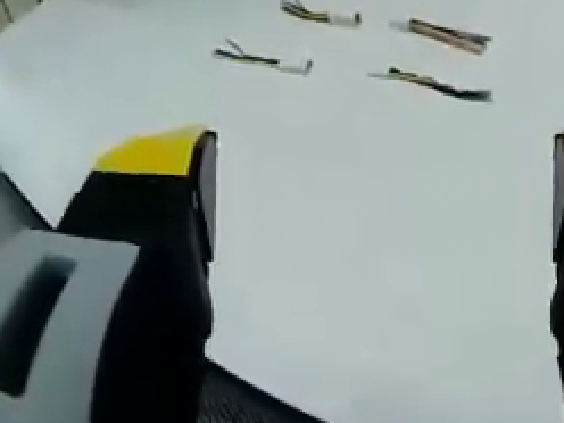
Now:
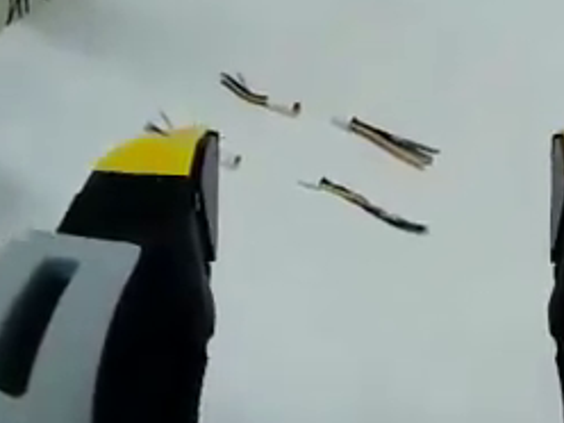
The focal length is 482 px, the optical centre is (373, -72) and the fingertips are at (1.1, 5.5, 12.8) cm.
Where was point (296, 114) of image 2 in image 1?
[357, 23]
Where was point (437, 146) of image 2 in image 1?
[488, 35]
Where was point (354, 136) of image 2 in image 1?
[413, 34]
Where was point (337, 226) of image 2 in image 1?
[409, 104]
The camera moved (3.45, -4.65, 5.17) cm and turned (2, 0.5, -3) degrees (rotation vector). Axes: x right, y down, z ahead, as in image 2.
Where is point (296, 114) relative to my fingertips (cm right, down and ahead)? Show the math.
Same point in image 1: (357, 23)
Lens distortion: too large to triangulate
Depth: about 33.7 cm
Right of the camera: about -5.7 cm
Down from the camera: about 13.9 cm
Offset = (right, down, depth) - fingertips = (-5.7, 13.9, 33.7) - (1.1, 5.5, 12.8) = (-6.8, 8.4, 20.9) cm
Between the fingers? no
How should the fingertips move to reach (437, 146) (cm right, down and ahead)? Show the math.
Same point in image 1: (488, 35)
Lens distortion: too large to triangulate
Depth: about 28.9 cm
Right of the camera: about 4.2 cm
Down from the camera: about 14.2 cm
Offset = (right, down, depth) - fingertips = (4.2, 14.2, 28.9) - (1.1, 5.5, 12.8) = (3.1, 8.7, 16.1) cm
Between the fingers? no
